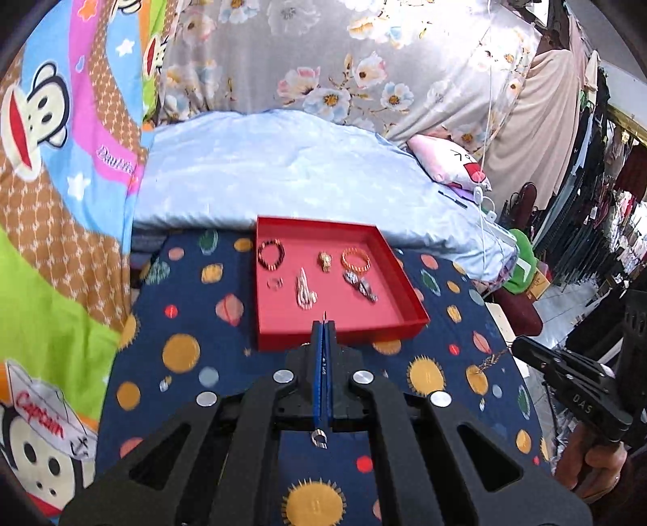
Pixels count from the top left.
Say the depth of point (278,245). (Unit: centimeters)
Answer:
Around 45.5cm.
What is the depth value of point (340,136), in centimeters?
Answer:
Estimated at 101.8cm.
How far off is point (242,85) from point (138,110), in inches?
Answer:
Straight line: 21.9in.
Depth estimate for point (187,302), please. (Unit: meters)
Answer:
About 0.320m.
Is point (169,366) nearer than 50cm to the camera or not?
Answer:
Yes
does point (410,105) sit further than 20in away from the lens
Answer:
Yes
